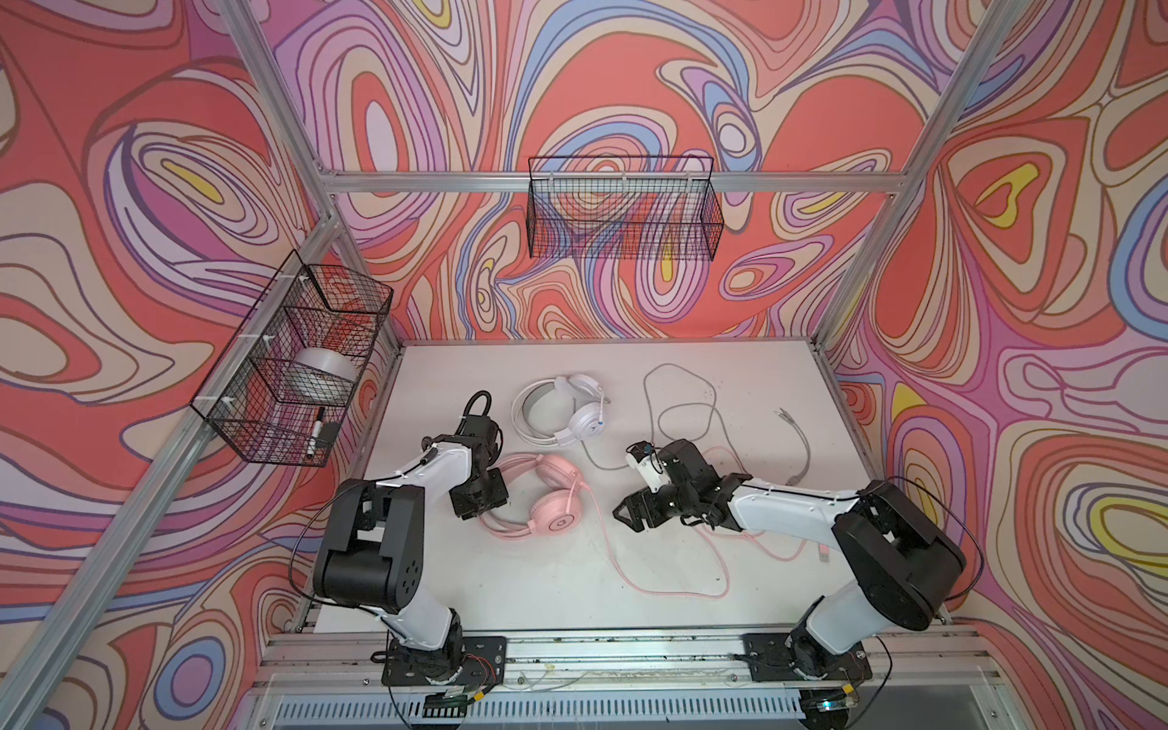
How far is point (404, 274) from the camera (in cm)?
111.1
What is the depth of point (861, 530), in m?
0.468
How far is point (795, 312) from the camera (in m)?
1.243
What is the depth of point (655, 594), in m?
0.820
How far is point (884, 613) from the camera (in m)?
0.483
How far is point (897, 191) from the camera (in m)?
0.945
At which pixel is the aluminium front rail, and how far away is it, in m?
(682, 662), 0.754 m
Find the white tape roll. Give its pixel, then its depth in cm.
(314, 375), 71.1 cm
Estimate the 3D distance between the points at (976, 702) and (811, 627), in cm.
35.6
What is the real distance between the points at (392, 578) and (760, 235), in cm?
102.2
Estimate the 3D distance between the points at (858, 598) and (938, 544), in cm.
11.1
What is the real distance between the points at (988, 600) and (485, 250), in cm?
119.3
